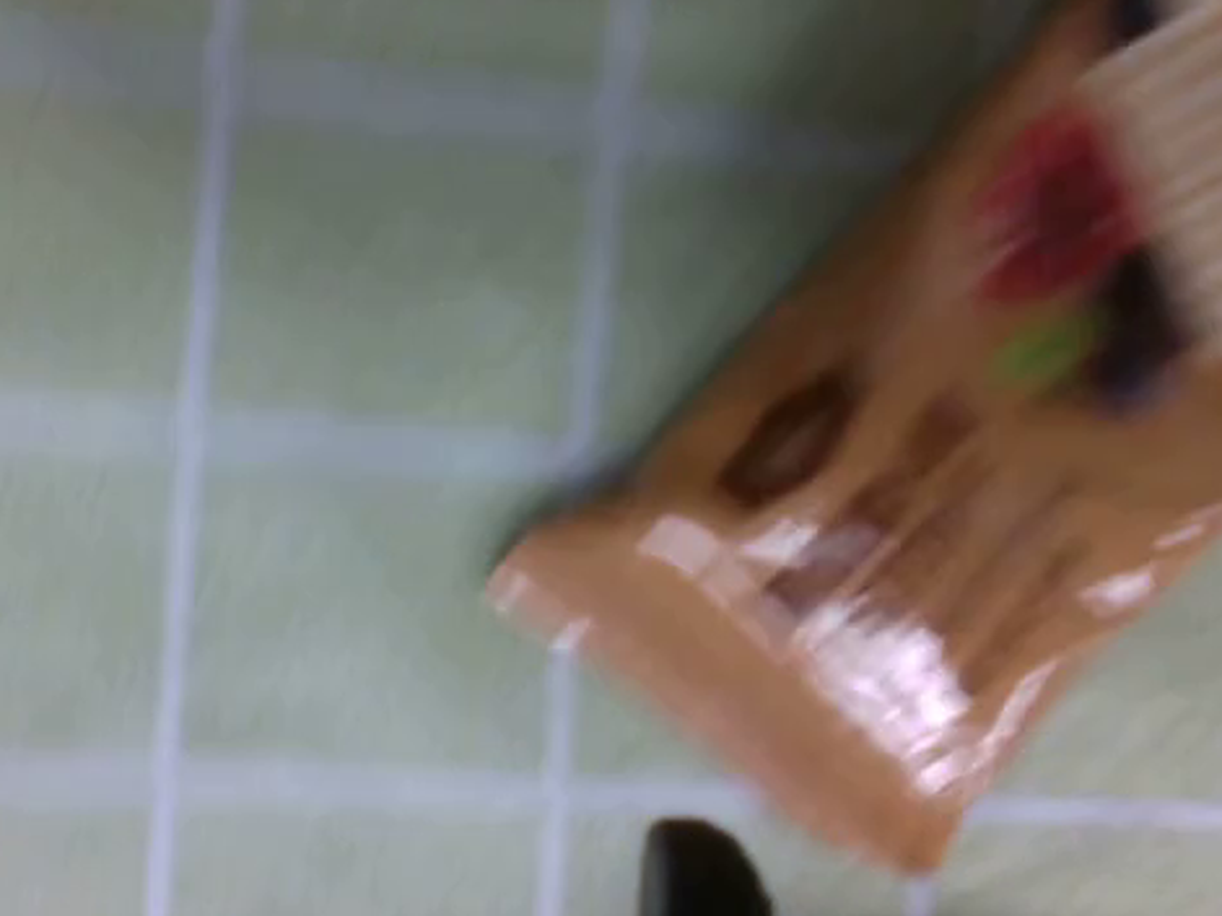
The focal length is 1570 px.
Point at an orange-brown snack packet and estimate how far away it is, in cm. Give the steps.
Position in the image: (922, 559)
Opposite edges: (856, 224), (1193, 559)
Size in pixels = √((1193 - 856)² + (559 - 224)²) = 475 px
Actual size ≈ 5.6 cm
Depth = focal length · actual size / size in pixels = 1570 · 5.6 / 475 = 18.5 cm
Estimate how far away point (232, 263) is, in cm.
19.1
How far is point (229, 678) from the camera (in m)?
0.19
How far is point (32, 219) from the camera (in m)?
0.18
